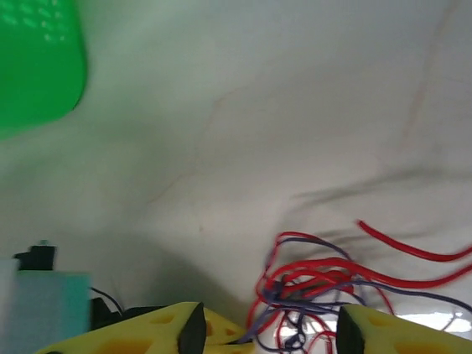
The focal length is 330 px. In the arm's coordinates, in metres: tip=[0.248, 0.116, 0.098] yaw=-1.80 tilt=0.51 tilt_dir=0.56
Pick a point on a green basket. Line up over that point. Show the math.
Green basket: pixel (42, 46)
Going straight down, the gripper lands at: (331, 247)
Offset right in the image ≈ -0.156 m
Offset up in the image ≈ 0.109 m
Image right, in the arm's axes = (cos(yaw), sin(yaw)) = (cos(-1.80), sin(-1.80)) = (-0.227, -0.974)
Image up, in the arm's axes = (-sin(yaw), cos(yaw)) = (0.974, -0.227)
Move = offset right × image right + offset up × image up = -0.156 × (-0.227, -0.974) + 0.109 × (0.974, -0.227) = (0.142, 0.127) m
New position = tip + move = (0.248, 0.116) + (0.142, 0.127) = (0.390, 0.243) m
Distance to move = √(0.142² + 0.127²) = 0.191 m
Lined up before the move (within 0.02 m)? 0.191 ≥ 0.02, so no
